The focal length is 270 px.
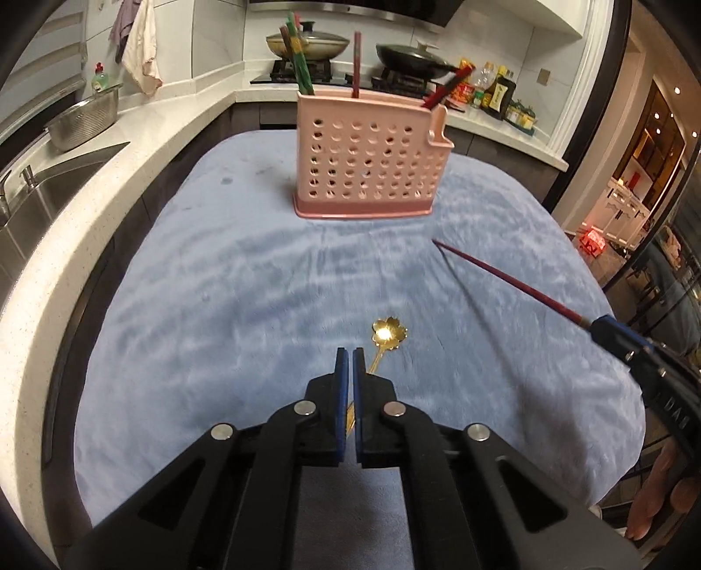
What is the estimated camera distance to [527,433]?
17.6 cm

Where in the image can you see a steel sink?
(53, 184)

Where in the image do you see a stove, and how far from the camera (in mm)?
(319, 72), 794 mm

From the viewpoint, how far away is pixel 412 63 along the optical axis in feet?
2.379

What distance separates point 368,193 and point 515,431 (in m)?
0.295

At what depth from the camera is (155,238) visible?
26.6 cm

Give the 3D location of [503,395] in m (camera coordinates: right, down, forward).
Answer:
(0.138, 0.100, 0.200)

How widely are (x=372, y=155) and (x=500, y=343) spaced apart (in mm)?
236

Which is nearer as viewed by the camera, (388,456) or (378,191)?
(388,456)

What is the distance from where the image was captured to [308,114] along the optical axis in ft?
0.726

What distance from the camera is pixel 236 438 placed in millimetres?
63

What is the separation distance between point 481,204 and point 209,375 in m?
0.442

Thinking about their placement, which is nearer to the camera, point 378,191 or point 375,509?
point 375,509

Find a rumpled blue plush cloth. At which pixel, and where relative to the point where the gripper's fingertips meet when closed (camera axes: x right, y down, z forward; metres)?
[210, 281], offset (-0.131, -0.038, 0.100)

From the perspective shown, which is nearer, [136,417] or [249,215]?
[136,417]

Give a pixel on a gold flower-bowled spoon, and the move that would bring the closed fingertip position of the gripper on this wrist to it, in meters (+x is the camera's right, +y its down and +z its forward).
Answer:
(389, 334), offset (0.033, 0.008, 0.095)

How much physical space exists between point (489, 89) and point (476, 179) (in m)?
0.962

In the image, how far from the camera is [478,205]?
39.0 centimetres

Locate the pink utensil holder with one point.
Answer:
(366, 162)

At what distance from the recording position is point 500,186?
0.475m

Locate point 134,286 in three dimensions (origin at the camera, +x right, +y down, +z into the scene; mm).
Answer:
(-225, 2, 214)

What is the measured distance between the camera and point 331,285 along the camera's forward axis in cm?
24.9
